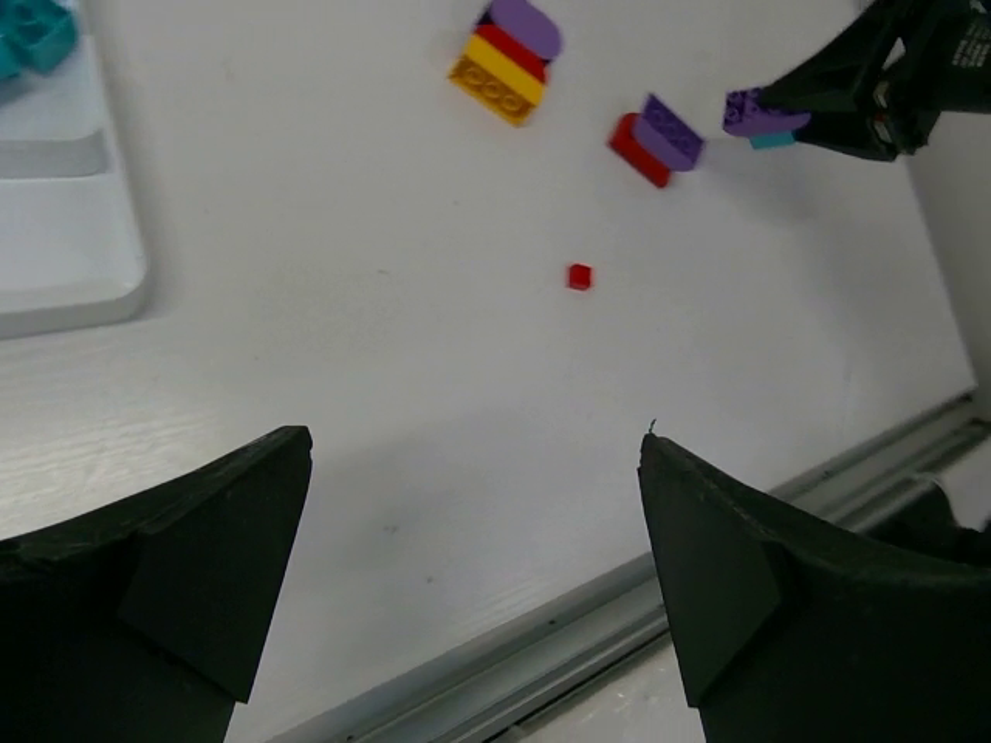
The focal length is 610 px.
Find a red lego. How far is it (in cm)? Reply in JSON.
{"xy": [624, 146], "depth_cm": 48.6}
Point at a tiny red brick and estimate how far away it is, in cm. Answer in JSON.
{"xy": [579, 274], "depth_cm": 44.9}
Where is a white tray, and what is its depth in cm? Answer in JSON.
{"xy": [73, 263], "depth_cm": 31.0}
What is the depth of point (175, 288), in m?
0.332
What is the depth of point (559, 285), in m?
0.450
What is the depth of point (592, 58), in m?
0.505
